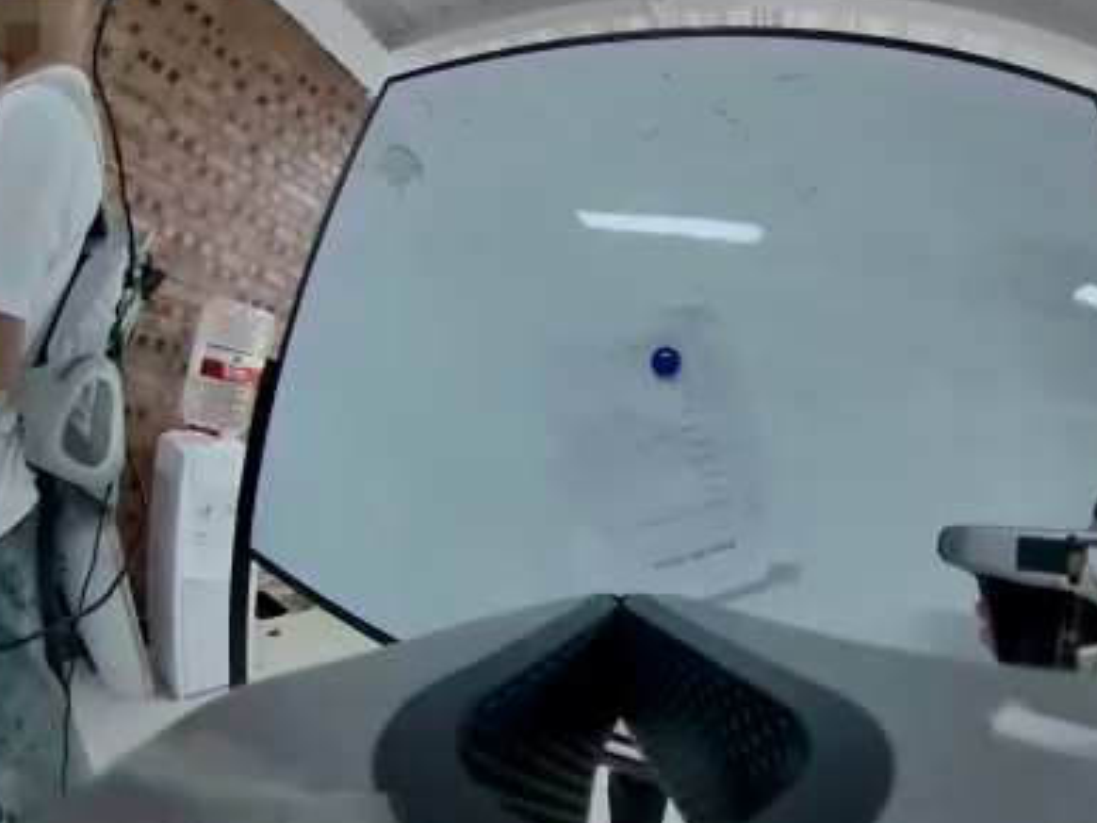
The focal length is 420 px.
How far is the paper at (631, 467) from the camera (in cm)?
40.9
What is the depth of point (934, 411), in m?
0.338
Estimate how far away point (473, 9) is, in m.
1.507
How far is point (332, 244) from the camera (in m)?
0.568
